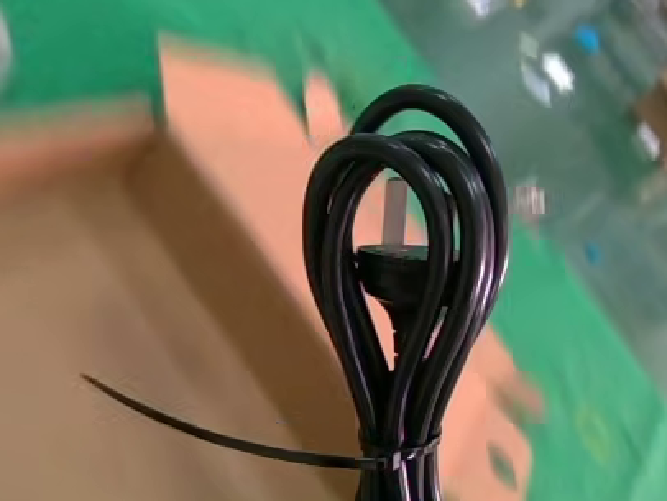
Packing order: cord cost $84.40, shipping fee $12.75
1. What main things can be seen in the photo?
Black power cord, cable tie, cardboard box, green surface
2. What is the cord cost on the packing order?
$84.40
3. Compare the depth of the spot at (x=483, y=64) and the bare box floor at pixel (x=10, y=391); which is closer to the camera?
the bare box floor at pixel (x=10, y=391)
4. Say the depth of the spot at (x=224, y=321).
33.8 centimeters
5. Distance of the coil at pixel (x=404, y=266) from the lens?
13.3 centimeters
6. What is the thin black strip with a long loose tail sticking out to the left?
A cable tie
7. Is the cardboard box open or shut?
The cardboard box is open.
